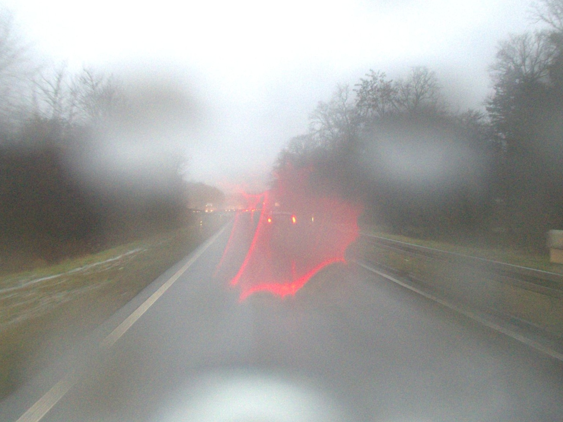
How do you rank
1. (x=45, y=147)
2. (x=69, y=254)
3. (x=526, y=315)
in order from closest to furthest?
(x=526, y=315), (x=69, y=254), (x=45, y=147)

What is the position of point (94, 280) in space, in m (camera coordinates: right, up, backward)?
(-3.91, -1.39, -13.31)

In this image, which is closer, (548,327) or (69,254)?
(548,327)

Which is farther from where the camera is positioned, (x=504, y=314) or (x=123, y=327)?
(x=504, y=314)

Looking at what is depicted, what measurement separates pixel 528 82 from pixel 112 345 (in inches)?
1091

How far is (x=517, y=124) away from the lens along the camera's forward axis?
31888 mm

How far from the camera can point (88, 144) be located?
36807mm

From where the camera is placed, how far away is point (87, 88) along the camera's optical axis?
36223 millimetres

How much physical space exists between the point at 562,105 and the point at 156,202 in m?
32.8

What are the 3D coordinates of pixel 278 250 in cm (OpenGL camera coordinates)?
(-13, -172, -2919)

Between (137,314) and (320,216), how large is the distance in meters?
31.8

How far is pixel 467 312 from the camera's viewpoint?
1021cm

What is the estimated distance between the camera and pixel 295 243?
1154 inches

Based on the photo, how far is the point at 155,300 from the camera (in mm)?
10843

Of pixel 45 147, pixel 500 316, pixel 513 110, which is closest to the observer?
pixel 500 316

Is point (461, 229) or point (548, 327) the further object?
point (461, 229)

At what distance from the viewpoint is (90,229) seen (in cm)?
3142

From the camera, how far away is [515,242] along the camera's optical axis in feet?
28.9

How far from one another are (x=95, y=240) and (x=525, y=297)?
26405 mm

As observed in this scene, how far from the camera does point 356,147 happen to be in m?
67.2

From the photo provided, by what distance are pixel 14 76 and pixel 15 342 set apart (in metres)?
15.9

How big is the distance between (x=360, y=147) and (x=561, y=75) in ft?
120

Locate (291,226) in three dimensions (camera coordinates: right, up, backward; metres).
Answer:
(0.45, -0.68, -29.40)
